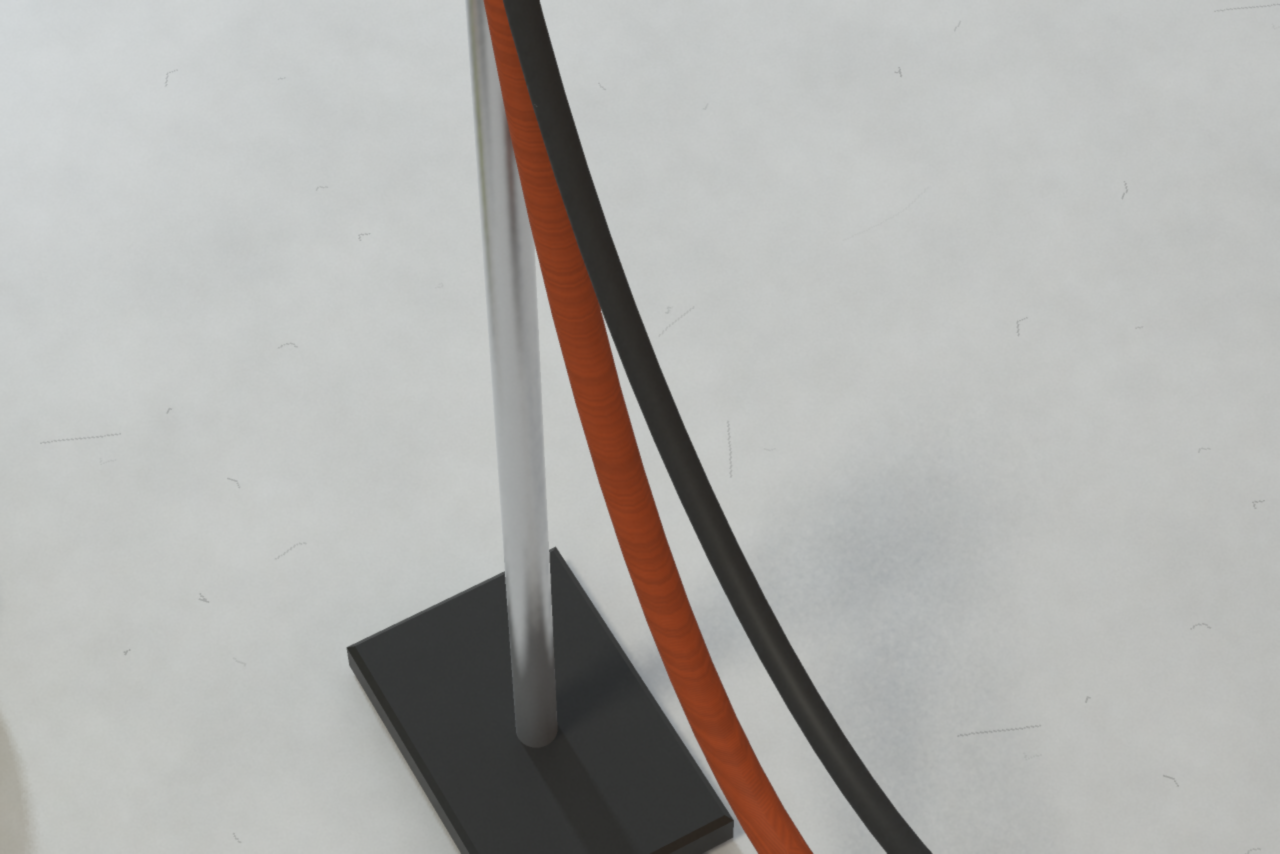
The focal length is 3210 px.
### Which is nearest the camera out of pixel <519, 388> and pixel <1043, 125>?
Closer: pixel <519, 388>

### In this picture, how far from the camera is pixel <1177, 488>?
About 100.1cm.

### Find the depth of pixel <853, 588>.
98.1cm or so.

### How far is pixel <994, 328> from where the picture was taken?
Close to 103.6cm.

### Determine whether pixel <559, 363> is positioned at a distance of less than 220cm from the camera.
yes

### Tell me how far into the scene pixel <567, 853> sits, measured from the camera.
Approximately 91.5cm.

